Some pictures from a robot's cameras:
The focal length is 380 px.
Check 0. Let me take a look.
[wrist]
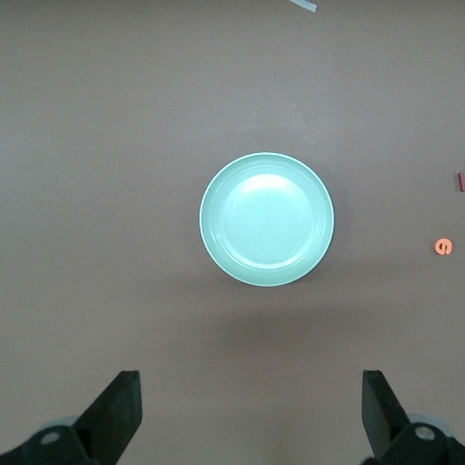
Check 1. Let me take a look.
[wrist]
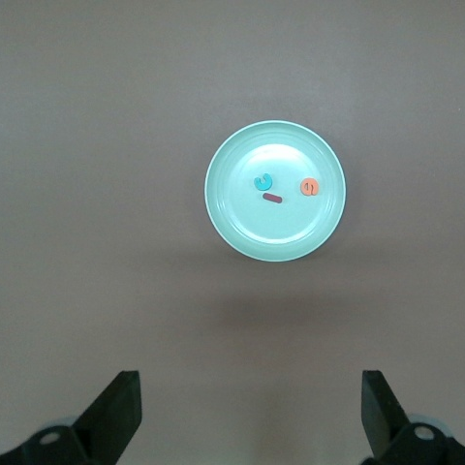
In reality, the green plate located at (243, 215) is 19.9 centimetres wide.
